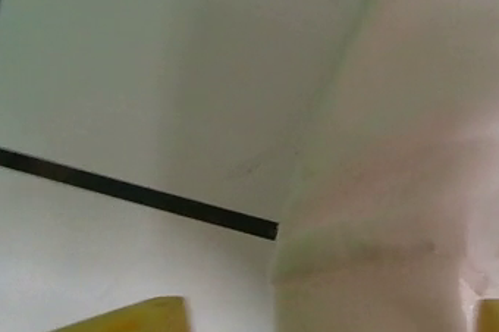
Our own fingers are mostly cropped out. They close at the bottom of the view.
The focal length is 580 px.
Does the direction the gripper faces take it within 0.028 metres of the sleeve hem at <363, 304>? Yes.
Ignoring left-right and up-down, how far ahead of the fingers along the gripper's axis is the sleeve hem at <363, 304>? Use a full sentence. Along where the gripper points, the separation between its tips and the sleeve hem at <363, 304> is 0.021 metres.
